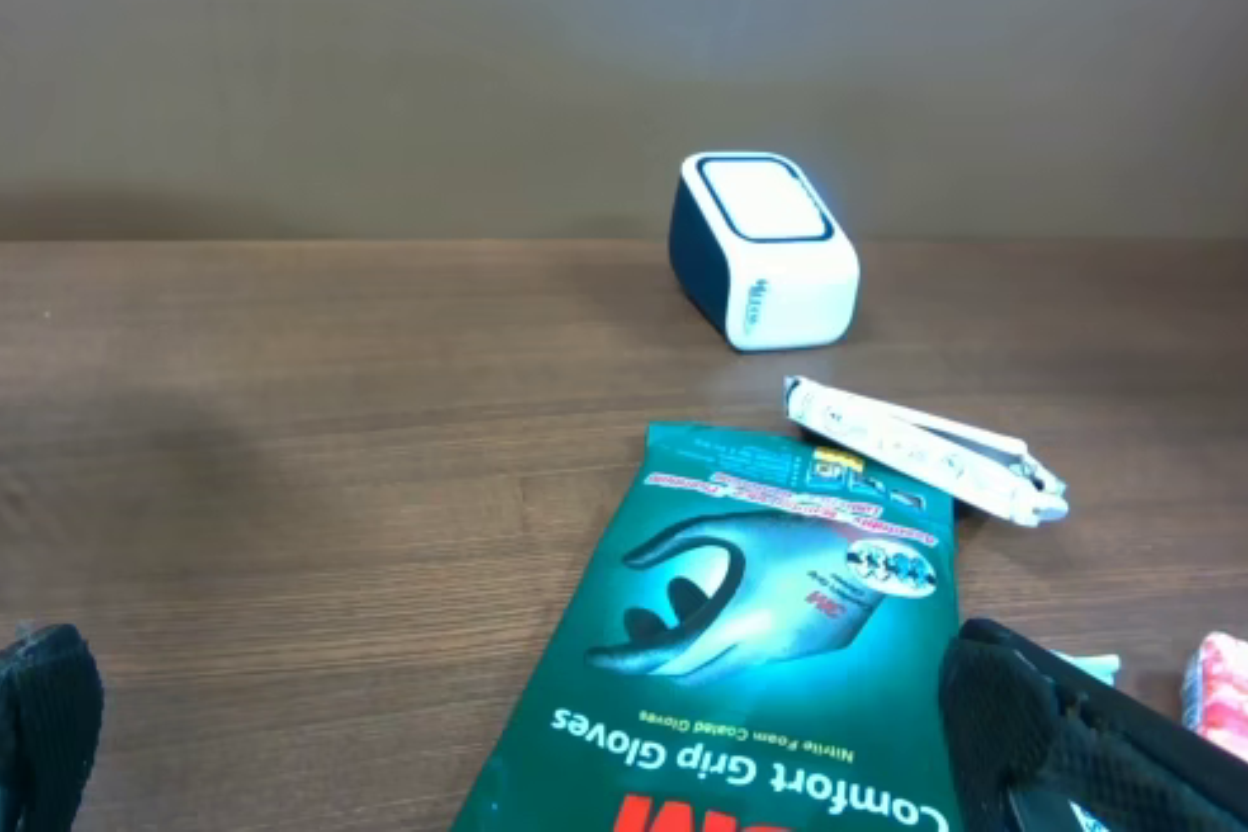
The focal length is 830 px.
Pulled directly away from the camera, would the packet at (729,714) lead the way ahead of the white barcode scanner?
(A) yes
(B) no
B
Towing the packet at (729,714) and the white barcode scanner away from the lens together, is the packet at (729,714) the trailing one?
(A) yes
(B) no
A
If you swept your eyes up from the bottom edge of the picture, which of the packet at (729,714) or the white barcode scanner would you come to first?
(A) the white barcode scanner
(B) the packet
B
Rejecting the object shown higher in the frame, which of the packet at (729,714) or the white barcode scanner would be chosen?
(A) the packet
(B) the white barcode scanner
A
